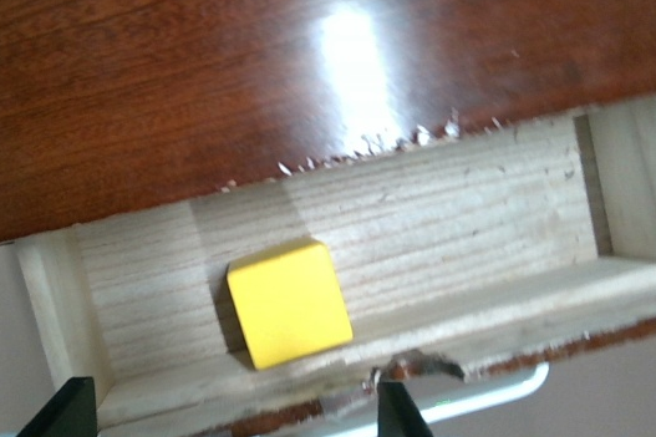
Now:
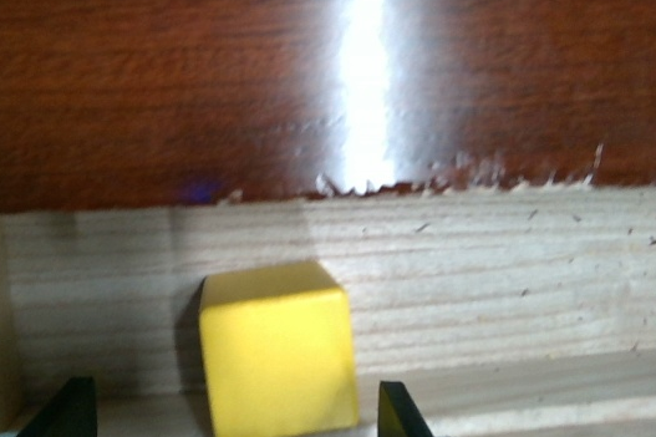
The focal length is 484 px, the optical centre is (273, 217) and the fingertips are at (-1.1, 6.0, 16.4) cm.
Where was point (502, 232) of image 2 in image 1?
[446, 189]
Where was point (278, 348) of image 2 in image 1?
[285, 292]
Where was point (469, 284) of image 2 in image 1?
[430, 234]
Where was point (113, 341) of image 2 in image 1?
[171, 322]
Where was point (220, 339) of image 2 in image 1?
[244, 292]
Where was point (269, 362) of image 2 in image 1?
[281, 303]
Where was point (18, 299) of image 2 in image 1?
[98, 302]
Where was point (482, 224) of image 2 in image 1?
[429, 186]
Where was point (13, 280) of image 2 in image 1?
[93, 288]
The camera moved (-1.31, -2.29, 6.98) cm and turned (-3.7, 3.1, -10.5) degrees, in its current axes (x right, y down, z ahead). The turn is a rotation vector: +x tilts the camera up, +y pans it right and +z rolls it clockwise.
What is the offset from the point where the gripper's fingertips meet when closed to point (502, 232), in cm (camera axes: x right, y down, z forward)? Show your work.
In image 1: (446, 189)
Lens distortion: small
With the camera's turn undone = (446, 189) rotated by (3.7, -3.1, 10.5) degrees = (423, 188)
Parallax in x = 423 - 502 = -79 px
Pixels from centre = 423 - 273 = 150 px
Depth = (focal length * move right - pixels from centre * move ahead) / parallax = (484 * (-1.31) - 150 * 6.98) / (-79) = (-634.04 - 1047) / (-79) = -1681.04 / (-79) = 21.3 cm
Right of the camera = (x - centre x) * depth / focal length = (502 - 273) * 21.3 / 484 = 10.1 cm
Down from the camera = (y - centre y) * depth / focal length = (232 - 217) * 21.3 / 484 = 0.7 cm
From the fingertips = (right, down, depth) - fingertips = (10.1, 0.7, 21.3) - (-1.1, 6.0, 16.4) = (11.2, -5.3, 4.9) cm
Between the fingers? no
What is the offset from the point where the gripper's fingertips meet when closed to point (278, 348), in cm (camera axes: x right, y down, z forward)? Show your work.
In image 1: (285, 292)
Lens distortion: small
With the camera's turn undone = (285, 292) rotated by (3.7, -3.1, 10.5) degrees = (248, 259)
Parallax in y = 259 - 348 = -89 px
Pixels from centre = 259 - 217 = 42 px
Depth = (focal length * move down - pixels from centre * move ahead) / parallax = (484 * (-2.29) - 42 * 6.98) / (-89) = (-1108.36 - 293.16) / (-89) = -1401.52 / (-89) = 15.7 cm
Right of the camera = (x - centre x) * depth / focal length = (278 - 273) * 15.7 / 484 = 0.2 cm
Down from the camera = (y - centre y) * depth / focal length = (348 - 217) * 15.7 / 484 = 4.2 cm
From the fingertips = (right, down, depth) - fingertips = (0.2, 4.2, 15.7) - (-1.1, 6.0, 16.4) = (1.3, -1.8, -0.7) cm
Between the fingers? maybe
